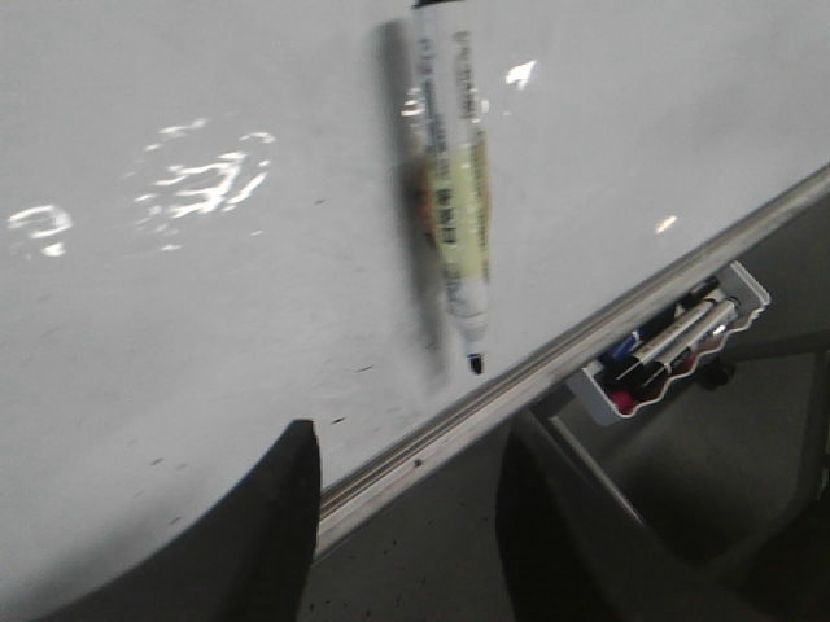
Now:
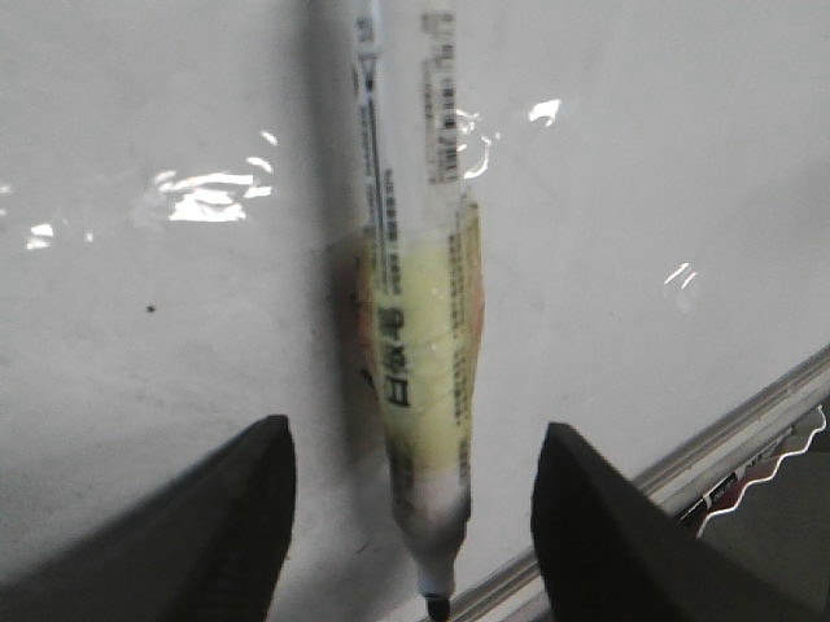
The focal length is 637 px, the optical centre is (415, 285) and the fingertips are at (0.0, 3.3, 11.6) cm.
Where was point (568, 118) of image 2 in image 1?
[534, 79]
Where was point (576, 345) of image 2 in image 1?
[547, 223]
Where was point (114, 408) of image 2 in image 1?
[304, 255]
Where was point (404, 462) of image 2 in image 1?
[453, 275]
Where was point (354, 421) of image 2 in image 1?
[421, 268]
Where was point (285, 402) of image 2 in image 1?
[384, 255]
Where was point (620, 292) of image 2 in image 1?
[574, 187]
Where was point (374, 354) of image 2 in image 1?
[433, 218]
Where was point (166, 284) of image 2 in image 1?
[325, 188]
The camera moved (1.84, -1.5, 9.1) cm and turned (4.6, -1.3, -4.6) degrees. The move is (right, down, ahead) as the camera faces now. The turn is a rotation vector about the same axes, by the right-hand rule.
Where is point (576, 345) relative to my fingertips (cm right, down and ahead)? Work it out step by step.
Same point in image 1: (547, 223)
Lens distortion: small
With the camera's turn undone = (547, 223) rotated by (-4.6, 1.3, 4.6) degrees = (564, 285)
Shift in y = 285 − 345 = -60 px
Pixels from centre = 285 − 285 = 0 px
Depth = (focal length × move down − pixels from centre × move ahead) ÷ shift = (637 × (-1.5) − 0 × 9.1) ÷ (-60) = (-955.5 − 0) ÷ (-60) = -955.5 ÷ (-60) = 15.9 cm
Right of the camera = (x − centre x) × depth ÷ focal length = (576 − 415) × 15.9 ÷ 637 = 4.0 cm
Down from the camera = (y − centre y) × depth ÷ focal length = (345 − 285) × 15.9 ÷ 637 = 1.5 cm
Offset = (right, down, depth) − fingertips = (4.0, 1.5, 15.9) − (0.0, 3.3, 11.6) = (4.0, -1.8, 4.3) cm
Between the fingers? no
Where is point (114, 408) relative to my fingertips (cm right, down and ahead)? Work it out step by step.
Same point in image 1: (304, 255)
Lens distortion: small
With the camera's turn undone = (304, 255) rotated by (-4.6, 1.3, 4.6) degrees = (320, 298)
Shift in x = 320 − 114 = 206 px
Pixels from centre = 320 − 415 = -95 px
Depth = (focal length × move right − pixels from centre × move ahead) ÷ shift = (637 × 1.84 − (-95) × 9.1) ÷ 206 = (1172.08 − (-864.5)) ÷ 206 = 2036.58 ÷ 206 = 9.9 cm
Right of the camera = (x − centre x) × depth ÷ focal length = (114 − 415) × 9.9 ÷ 637 = -4.7 cm
Down from the camera = (y − centre y) × depth ÷ focal length = (408 − 285) × 9.9 ÷ 637 = 1.9 cm
Offset = (right, down, depth) − fingertips = (-4.7, 1.9, 9.9) − (0.0, 3.3, 11.6) = (-4.7, -1.4, -1.7) cm
Between the fingers? maybe
